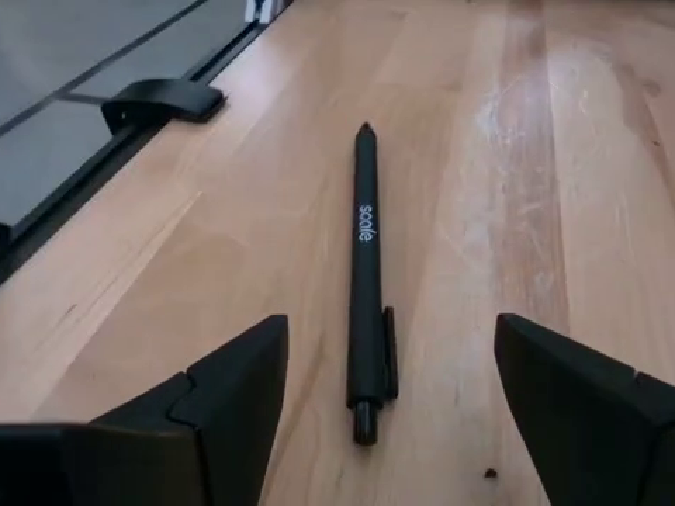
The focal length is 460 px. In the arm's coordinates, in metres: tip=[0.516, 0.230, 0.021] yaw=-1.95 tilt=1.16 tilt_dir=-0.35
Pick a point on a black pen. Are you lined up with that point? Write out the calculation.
Black pen: at (370, 332)
Where the gripper would land if lowered vertically: (389, 372)
Error right in the picture ~ -0.005 m
Error up in the picture ~ 0.012 m
Picture right, in the arm's axes = (cos(yaw), sin(yaw)) = (cos(-1.95), sin(-1.95)) = (-0.370, -0.929)
Picture up, in the arm's axes = (-sin(yaw), cos(yaw)) = (0.929, -0.370)
Move = error right * picture right + error up * picture up = -0.005 * (-0.370, -0.929) + 0.012 * (0.929, -0.370) = (0.013, 0.000) m
Target = tip + move = (0.516, 0.230) + (0.013, 0.000) = (0.529, 0.230) m
Length of the move = sqrt(0.013**2 + 0.000**2) = 0.013 m
Lined up (within 0.02 m)? 0.013 < 0.02, so yes
